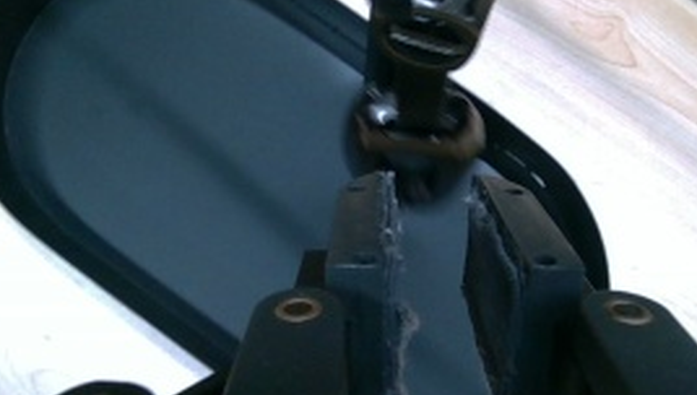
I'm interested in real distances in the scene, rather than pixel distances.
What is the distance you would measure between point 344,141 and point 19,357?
172 millimetres

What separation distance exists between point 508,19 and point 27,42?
0.229m

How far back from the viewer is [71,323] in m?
0.256

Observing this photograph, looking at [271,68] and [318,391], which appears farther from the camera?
[271,68]

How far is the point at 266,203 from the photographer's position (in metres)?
0.262

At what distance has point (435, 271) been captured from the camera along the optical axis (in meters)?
0.258

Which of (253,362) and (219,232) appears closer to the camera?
(253,362)

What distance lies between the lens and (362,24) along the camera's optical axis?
0.267 meters

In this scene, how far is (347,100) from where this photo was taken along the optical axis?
10.58 inches

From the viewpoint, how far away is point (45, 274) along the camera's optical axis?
0.851ft

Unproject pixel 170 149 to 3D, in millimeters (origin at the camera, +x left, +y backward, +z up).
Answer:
(81, -266, 22)

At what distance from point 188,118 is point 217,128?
0.046 ft

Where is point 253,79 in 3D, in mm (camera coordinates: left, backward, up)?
(44, -270, 56)

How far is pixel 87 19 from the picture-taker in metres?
0.274

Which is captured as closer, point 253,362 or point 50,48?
point 253,362

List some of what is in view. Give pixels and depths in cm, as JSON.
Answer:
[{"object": "matte oval tray", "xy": [29, 58], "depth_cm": 27.1}]

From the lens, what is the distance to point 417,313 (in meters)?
0.256

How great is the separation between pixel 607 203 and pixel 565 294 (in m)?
0.215
